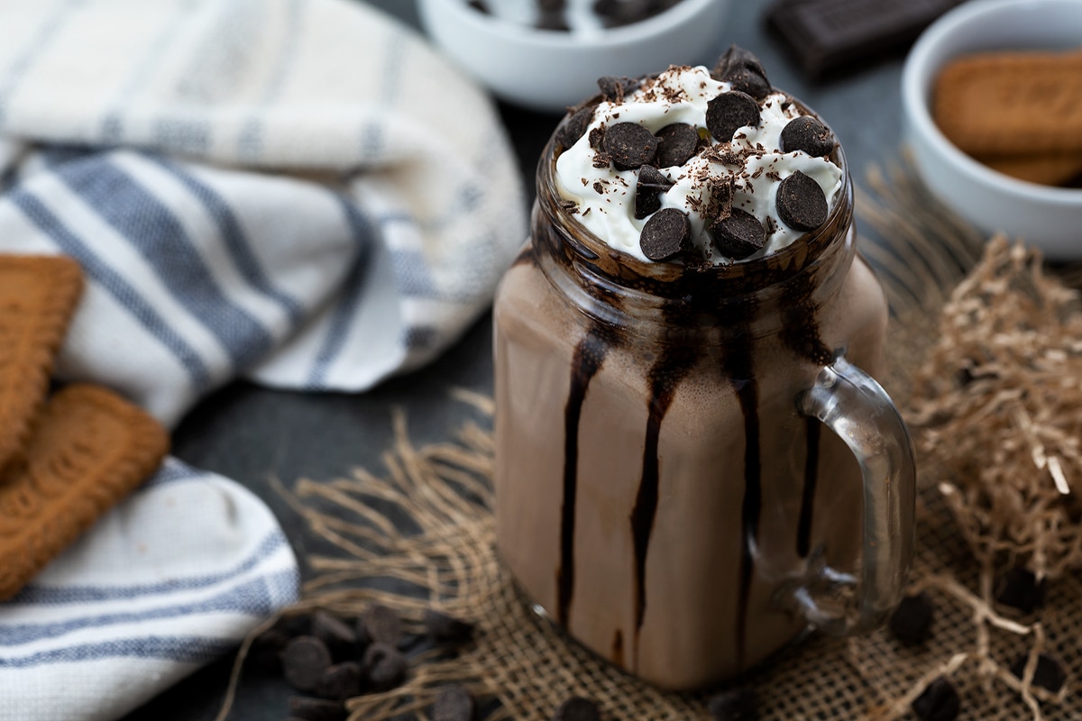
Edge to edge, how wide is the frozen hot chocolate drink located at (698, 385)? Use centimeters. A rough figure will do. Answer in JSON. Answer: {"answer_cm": 9}
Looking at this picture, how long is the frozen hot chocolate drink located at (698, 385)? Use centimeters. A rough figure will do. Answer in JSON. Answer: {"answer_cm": 14}
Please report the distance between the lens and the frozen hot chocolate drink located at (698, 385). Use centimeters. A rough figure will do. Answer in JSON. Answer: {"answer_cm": 43}
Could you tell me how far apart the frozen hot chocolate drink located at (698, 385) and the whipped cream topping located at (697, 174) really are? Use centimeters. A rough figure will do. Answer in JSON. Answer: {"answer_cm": 5}
